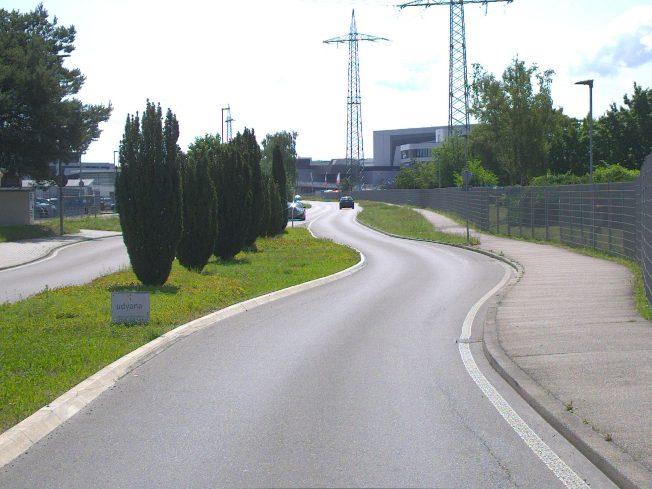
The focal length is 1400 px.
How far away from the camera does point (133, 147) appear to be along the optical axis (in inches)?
988

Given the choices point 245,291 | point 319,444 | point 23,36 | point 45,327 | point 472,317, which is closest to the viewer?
point 319,444

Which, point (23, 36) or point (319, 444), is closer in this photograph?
point (319, 444)

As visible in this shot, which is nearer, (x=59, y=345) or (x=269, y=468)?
(x=269, y=468)

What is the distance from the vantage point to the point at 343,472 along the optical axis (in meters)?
8.14

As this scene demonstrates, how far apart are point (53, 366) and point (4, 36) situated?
171ft

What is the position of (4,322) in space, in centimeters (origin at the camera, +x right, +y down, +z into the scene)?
(-410, 98, 1783)

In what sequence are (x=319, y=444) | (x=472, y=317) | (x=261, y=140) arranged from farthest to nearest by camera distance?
(x=261, y=140) > (x=472, y=317) > (x=319, y=444)

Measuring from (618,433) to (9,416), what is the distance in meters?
4.23

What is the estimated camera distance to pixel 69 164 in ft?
204

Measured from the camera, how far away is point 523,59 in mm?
72707

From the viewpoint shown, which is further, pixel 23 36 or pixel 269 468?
pixel 23 36

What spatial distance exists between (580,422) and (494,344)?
233 inches

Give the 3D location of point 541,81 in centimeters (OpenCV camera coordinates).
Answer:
(1131, -849, 7319)

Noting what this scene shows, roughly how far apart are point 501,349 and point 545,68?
2462 inches

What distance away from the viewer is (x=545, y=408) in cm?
1063

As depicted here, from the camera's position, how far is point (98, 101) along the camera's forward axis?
206ft

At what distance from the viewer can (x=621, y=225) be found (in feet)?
122

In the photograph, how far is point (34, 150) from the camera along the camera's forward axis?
2418 inches

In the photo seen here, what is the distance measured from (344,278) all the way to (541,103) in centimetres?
4417

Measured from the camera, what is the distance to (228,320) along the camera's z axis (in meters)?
19.1

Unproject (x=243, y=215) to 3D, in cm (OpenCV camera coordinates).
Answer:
(-229, -79, 3849)

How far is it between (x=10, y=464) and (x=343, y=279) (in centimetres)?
2124
